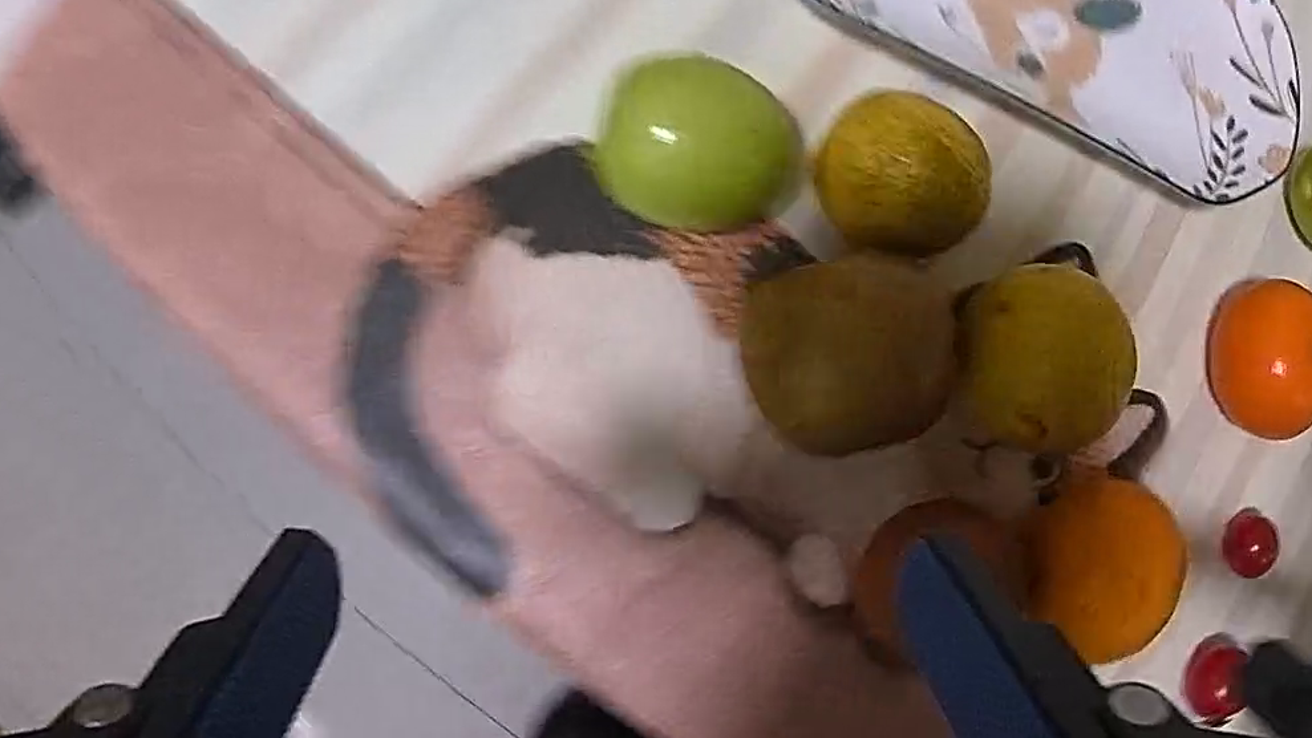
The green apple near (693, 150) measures 6.6 cm across.
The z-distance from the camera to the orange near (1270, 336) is 24.4 cm.
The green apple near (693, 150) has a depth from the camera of 25.2 cm.
